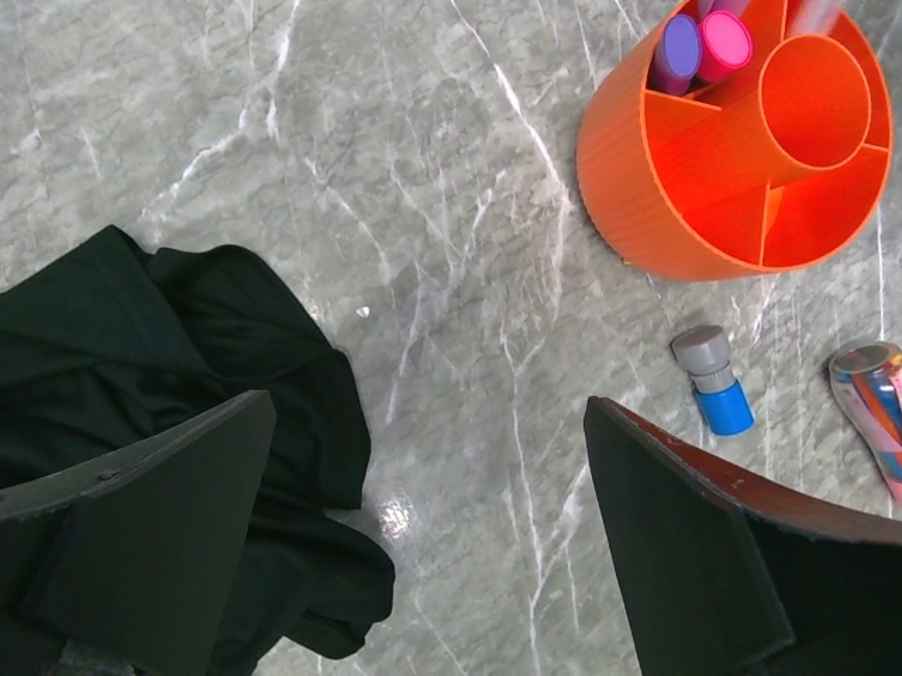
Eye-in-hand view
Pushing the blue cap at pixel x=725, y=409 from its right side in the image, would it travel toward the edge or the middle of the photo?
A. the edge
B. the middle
B
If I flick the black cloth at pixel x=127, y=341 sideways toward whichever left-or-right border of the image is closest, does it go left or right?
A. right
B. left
B
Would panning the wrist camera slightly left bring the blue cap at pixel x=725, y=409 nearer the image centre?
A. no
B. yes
A
